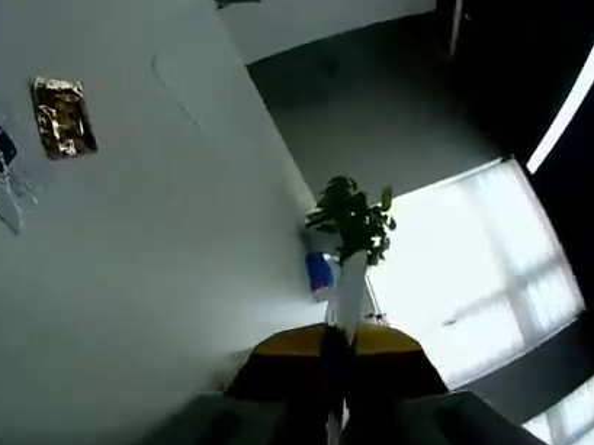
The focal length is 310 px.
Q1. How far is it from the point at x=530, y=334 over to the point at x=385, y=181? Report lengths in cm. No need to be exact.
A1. Best guess: 200 cm.

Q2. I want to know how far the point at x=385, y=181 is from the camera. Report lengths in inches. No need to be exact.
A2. Depth: 108 in.

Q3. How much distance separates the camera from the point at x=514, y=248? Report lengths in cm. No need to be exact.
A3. 226 cm from the camera.

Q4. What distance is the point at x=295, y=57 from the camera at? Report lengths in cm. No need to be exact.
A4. It's roughly 349 cm from the lens.

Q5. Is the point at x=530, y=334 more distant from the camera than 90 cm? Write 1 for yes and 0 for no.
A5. 1

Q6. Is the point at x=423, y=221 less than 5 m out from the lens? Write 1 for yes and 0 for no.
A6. 1

